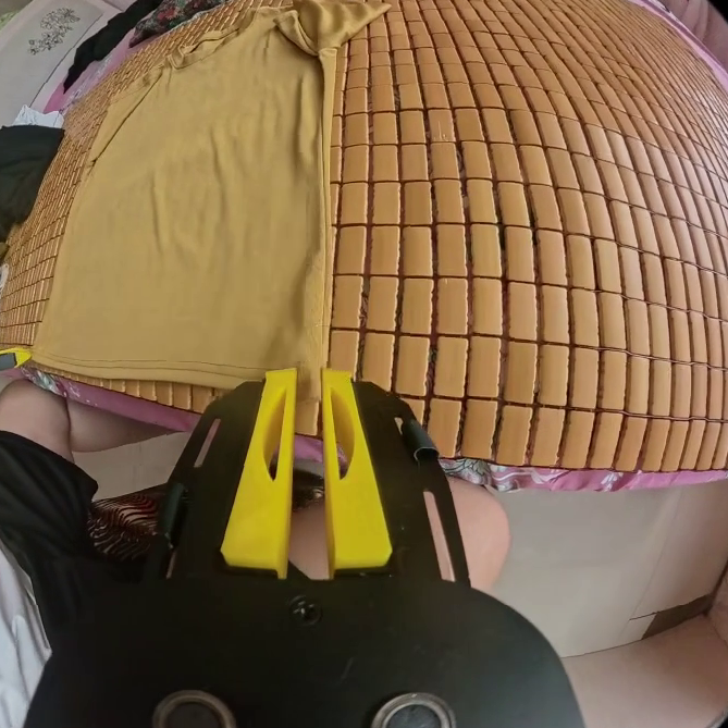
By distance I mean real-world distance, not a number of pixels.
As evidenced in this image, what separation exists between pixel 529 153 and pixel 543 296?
11.6cm

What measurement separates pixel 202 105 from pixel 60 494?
22.81 inches

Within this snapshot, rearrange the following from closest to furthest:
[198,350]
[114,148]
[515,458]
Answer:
[515,458] < [198,350] < [114,148]

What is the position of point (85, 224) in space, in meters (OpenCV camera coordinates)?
(-0.391, -0.210, 0.291)

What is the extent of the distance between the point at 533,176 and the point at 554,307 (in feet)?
0.329

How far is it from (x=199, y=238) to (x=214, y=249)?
2.5 centimetres

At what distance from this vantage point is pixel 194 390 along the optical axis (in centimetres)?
23.6

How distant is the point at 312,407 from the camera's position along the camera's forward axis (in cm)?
20.9

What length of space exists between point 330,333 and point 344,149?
156 millimetres

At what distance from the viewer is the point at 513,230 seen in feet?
0.620

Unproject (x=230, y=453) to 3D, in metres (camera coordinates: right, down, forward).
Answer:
(-0.036, 0.025, 0.076)

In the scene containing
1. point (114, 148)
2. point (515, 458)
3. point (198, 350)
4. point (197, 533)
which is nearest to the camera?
point (197, 533)

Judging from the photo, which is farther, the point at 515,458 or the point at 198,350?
the point at 198,350

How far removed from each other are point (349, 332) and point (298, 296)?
1.81 inches

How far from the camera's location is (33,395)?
0.337 meters

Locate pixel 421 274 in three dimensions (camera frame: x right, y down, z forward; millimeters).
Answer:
(40, -59, 200)

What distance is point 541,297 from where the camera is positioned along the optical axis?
185mm

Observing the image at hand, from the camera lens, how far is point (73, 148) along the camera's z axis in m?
0.361

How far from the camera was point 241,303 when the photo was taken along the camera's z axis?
8.79 inches

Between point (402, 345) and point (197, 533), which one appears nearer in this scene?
point (197, 533)

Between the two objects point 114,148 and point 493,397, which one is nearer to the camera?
point 493,397

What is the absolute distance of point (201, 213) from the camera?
23.7 centimetres

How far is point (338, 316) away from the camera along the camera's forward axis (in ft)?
0.691
